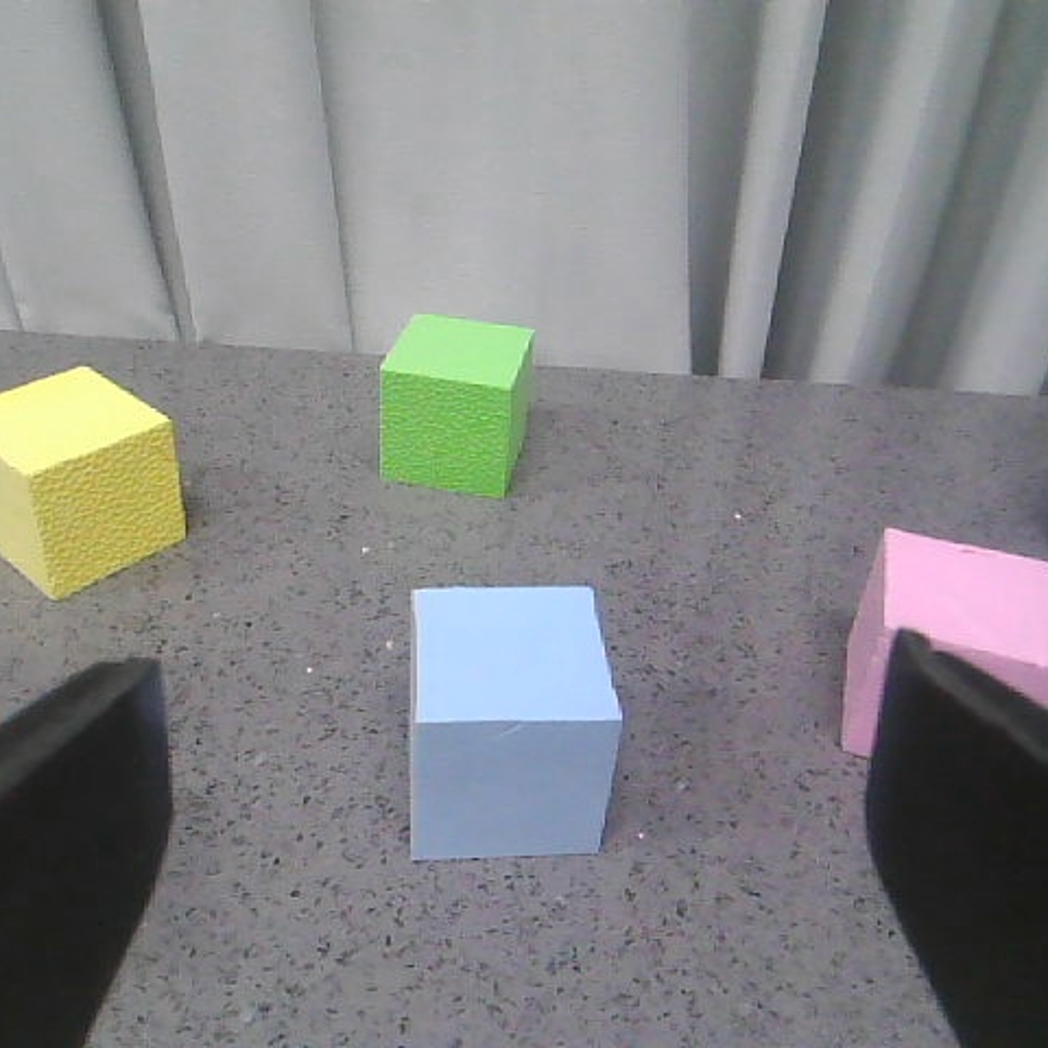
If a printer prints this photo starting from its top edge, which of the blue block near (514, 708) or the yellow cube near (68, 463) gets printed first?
The yellow cube
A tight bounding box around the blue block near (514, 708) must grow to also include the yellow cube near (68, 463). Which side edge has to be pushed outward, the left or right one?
Left
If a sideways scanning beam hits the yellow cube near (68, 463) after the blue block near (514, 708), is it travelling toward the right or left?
Left
